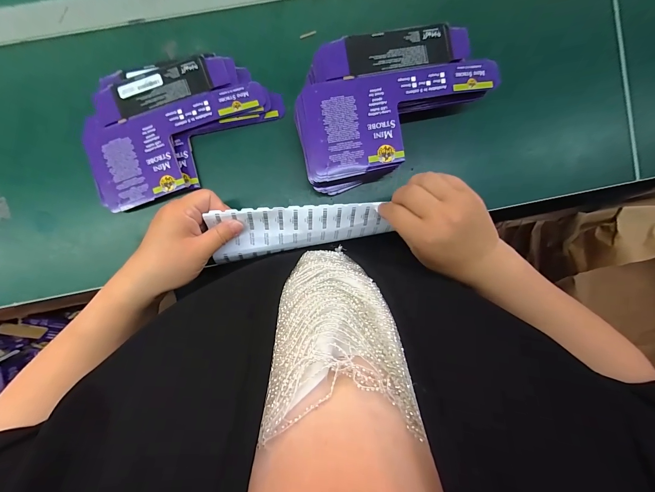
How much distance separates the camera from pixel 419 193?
0.263 metres

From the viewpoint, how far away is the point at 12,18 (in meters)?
0.325

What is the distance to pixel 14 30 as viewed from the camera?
1.085 feet

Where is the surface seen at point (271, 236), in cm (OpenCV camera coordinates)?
(-6.2, -1.1, 31.9)

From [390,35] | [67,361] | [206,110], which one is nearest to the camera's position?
[67,361]

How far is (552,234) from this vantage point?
480 millimetres

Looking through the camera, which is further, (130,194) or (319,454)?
(130,194)

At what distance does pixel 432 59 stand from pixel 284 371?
331mm

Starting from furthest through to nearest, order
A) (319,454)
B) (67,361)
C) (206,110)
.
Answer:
1. (206,110)
2. (67,361)
3. (319,454)

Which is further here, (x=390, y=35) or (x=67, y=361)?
(x=390, y=35)

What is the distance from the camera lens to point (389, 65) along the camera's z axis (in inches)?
11.83

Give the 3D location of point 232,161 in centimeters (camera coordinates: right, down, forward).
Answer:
(-11.8, -10.5, 35.6)

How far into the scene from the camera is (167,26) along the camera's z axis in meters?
0.340

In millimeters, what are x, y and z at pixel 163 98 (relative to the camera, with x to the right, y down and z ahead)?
(-188, -169, 328)

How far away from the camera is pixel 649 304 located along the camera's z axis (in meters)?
0.459

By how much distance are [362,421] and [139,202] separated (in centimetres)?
32.9

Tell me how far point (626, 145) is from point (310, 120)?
0.412 meters

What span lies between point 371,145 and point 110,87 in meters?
0.303

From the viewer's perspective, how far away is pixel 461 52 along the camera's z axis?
305 mm

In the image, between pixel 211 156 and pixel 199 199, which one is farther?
pixel 211 156

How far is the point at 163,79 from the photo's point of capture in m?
0.327

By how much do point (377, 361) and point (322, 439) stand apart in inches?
2.35

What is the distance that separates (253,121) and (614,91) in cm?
46.1
